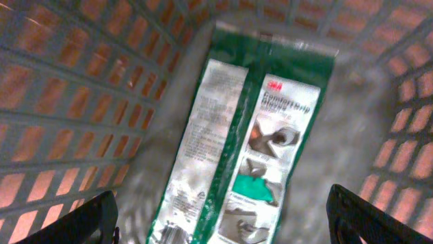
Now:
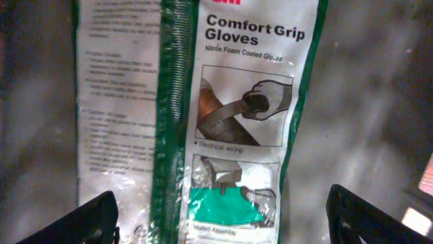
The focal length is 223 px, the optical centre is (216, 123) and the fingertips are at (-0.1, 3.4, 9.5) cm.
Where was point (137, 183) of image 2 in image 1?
[208, 167]
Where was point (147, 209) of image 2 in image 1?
[209, 183]
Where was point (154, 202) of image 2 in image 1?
[214, 179]
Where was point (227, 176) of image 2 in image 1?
[258, 171]
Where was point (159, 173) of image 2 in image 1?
[221, 164]
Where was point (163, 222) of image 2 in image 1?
[216, 192]
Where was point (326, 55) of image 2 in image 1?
[320, 122]
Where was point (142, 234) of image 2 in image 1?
[202, 197]
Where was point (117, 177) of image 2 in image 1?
[198, 162]
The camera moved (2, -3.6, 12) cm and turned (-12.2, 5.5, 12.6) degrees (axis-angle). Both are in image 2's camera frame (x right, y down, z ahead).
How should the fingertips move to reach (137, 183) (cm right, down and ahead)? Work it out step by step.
In image 1: (208, 167)
Lens distortion: small
With the camera's turn undone = (208, 167) rotated by (12.2, -5.5, -12.6) degrees = (191, 122)
Parallax in y = 122 - 183 = -61 px
Pixels from centre = 122 - 123 = -1 px
Depth = (focal length * move down - pixels from centre * move ahead) / parallax = (223 * (-3.6) - (-1) * 12) / (-61) = (-802.8 - (-12)) / (-61) = -790.8 / (-61) = 13.0 cm
Right of the camera = (x - centre x) * depth / focal length = (137 - 216) * 13.0 / 223 = -4.6 cm
Down from the camera = (y - centre y) * depth / focal length = (183 - 123) * 13.0 / 223 = 3.5 cm
From the fingertips = (right, down, depth) - fingertips = (-4.6, 3.5, 13.0) - (-0.1, 3.4, 9.5) = (-4.5, 0.1, 3.5) cm
If I closed now, would that point be between the fingertips? no
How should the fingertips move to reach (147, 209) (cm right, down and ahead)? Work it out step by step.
In image 1: (209, 183)
Lens distortion: small
With the camera's turn undone = (209, 183) rotated by (12.2, -5.5, -12.6) degrees = (196, 137)
Parallax in y = 137 - 209 = -72 px
Pixels from centre = 137 - 123 = 14 px
Depth = (focal length * move down - pixels from centre * move ahead) / parallax = (223 * (-3.6) - 14 * 12) / (-72) = (-802.8 - 168) / (-72) = -970.8 / (-72) = 13.5 cm
Right of the camera = (x - centre x) * depth / focal length = (147 - 216) * 13.5 / 223 = -4.2 cm
Down from the camera = (y - centre y) * depth / focal length = (209 - 123) * 13.5 / 223 = 5.2 cm
From the fingertips = (right, down, depth) - fingertips = (-4.2, 5.2, 13.5) - (-0.1, 3.4, 9.5) = (-4.1, 1.8, 4.0) cm
If I closed now, would that point be between the fingertips? no
